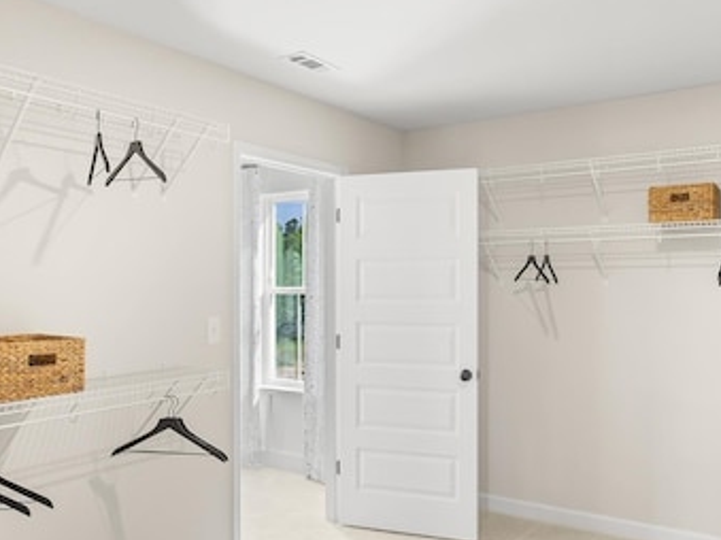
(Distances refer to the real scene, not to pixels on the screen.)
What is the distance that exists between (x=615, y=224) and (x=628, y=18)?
1442mm

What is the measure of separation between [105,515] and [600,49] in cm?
291

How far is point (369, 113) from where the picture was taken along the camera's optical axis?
437cm

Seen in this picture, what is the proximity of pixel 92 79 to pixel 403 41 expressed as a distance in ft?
4.20

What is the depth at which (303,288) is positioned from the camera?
5.51 metres

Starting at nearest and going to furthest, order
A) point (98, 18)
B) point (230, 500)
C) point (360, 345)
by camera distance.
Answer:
point (98, 18)
point (230, 500)
point (360, 345)

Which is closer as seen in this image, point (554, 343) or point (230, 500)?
point (230, 500)

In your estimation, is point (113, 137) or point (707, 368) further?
point (707, 368)

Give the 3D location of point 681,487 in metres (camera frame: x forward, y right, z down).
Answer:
(3.77, 1.74, 1.18)

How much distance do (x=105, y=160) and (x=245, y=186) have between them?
2.82m

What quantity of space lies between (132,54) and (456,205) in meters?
1.82

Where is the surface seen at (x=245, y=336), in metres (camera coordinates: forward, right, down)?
(5.69, -0.90, 0.53)

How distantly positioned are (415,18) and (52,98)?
142 centimetres

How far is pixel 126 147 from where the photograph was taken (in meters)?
3.06

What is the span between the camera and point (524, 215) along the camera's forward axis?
4.33 metres

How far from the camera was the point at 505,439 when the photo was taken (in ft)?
14.4

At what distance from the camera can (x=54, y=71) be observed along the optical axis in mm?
2772

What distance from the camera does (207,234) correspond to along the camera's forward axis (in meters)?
3.37

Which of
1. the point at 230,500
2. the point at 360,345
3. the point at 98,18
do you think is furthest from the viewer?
the point at 360,345

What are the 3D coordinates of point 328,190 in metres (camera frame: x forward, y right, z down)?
(4.41, -0.19, -0.49)

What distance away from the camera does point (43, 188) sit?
274 cm

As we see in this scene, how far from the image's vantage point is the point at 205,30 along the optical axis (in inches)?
117
